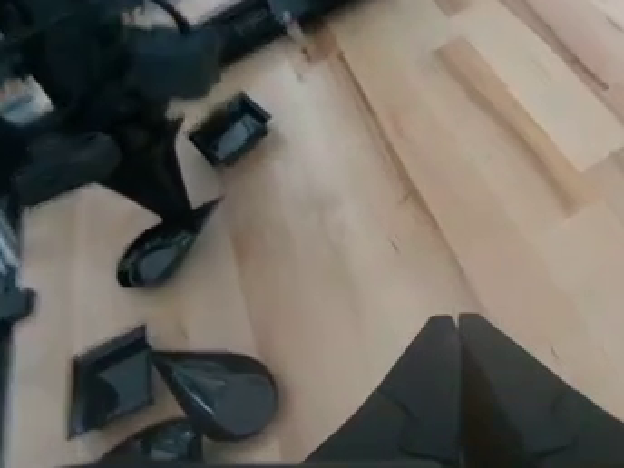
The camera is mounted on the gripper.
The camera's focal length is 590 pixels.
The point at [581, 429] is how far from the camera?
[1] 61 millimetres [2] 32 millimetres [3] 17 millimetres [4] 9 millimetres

[1]

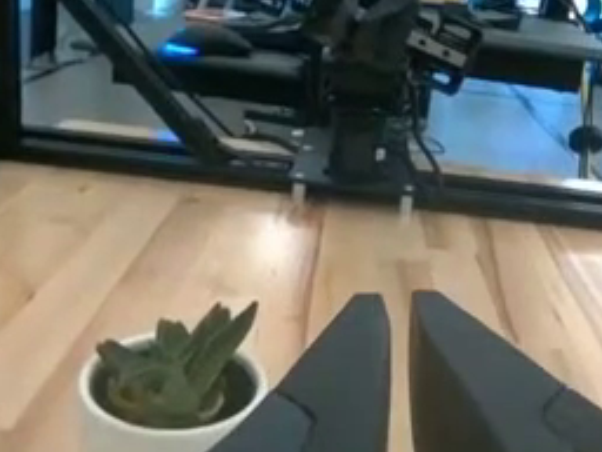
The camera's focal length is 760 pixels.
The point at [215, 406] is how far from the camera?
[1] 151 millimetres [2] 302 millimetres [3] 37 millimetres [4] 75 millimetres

[2]

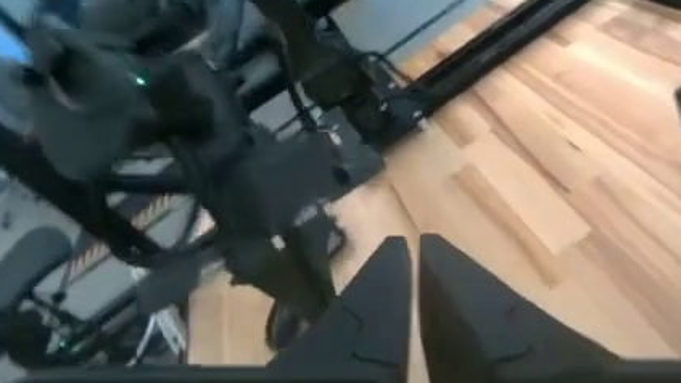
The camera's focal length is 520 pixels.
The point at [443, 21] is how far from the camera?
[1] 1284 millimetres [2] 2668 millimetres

[2]

